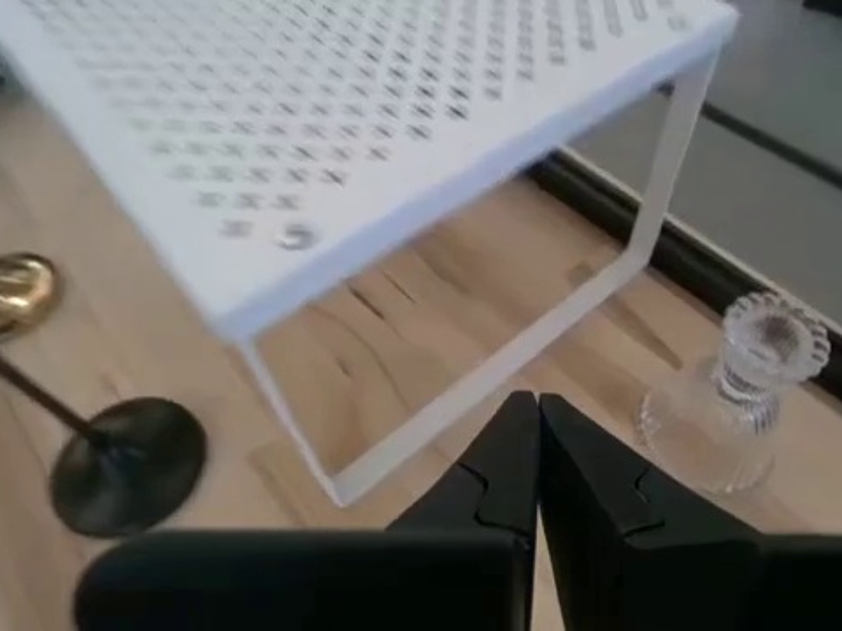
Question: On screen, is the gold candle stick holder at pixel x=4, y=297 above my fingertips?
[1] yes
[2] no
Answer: [1]

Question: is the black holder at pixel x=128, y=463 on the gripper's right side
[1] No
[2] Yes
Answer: [1]

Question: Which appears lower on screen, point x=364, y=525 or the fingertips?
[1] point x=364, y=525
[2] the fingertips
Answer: [1]

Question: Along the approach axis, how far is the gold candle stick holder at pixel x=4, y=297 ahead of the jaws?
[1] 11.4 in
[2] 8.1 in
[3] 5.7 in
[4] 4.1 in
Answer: [2]

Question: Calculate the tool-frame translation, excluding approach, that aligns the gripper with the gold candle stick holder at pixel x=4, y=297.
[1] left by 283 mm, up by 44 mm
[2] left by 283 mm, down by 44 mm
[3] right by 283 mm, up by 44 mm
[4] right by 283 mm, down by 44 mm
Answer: [2]

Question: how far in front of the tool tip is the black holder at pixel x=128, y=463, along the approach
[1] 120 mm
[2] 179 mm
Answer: [1]

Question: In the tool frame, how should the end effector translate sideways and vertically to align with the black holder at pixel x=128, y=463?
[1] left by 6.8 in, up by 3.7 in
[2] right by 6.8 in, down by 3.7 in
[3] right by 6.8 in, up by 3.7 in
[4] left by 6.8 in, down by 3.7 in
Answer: [4]

